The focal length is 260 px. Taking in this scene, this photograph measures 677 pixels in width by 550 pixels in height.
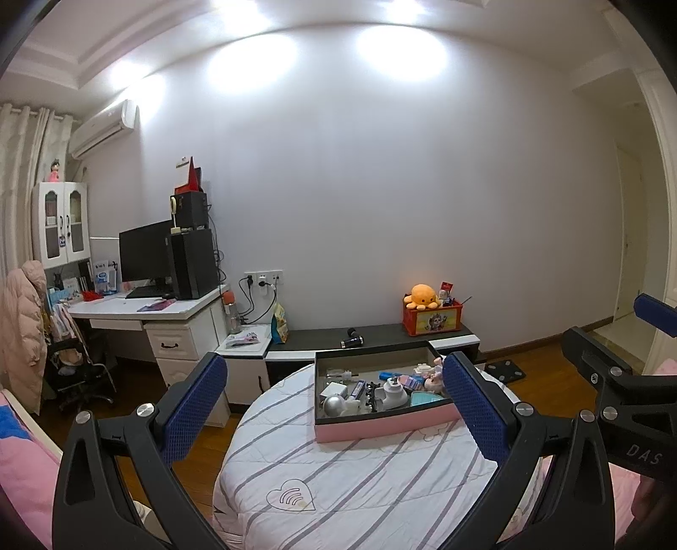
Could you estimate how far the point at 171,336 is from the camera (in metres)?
1.081

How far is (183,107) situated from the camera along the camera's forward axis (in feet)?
4.372

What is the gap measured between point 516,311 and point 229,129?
2.373 metres

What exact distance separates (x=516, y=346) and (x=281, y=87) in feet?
8.328

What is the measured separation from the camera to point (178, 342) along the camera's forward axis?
3.573ft

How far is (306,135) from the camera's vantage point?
1.390 meters

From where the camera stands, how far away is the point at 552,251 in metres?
1.497

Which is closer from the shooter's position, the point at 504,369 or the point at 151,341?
the point at 151,341

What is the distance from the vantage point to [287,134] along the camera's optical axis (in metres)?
1.388

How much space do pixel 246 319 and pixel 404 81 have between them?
1882 mm

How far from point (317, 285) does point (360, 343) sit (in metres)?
0.444

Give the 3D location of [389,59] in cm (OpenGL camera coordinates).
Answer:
(38.6, 147.0, -125.9)

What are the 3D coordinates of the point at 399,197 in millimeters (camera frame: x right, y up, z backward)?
(399, 483, -1461)

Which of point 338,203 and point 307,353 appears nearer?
point 307,353

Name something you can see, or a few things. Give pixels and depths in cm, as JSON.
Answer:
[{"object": "pink box", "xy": [381, 428], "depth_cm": 38.0}, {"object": "round table", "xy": [338, 487], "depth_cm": 28.4}]

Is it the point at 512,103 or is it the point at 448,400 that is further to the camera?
the point at 512,103

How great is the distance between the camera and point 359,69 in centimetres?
128.3

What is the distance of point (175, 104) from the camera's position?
1.325 m
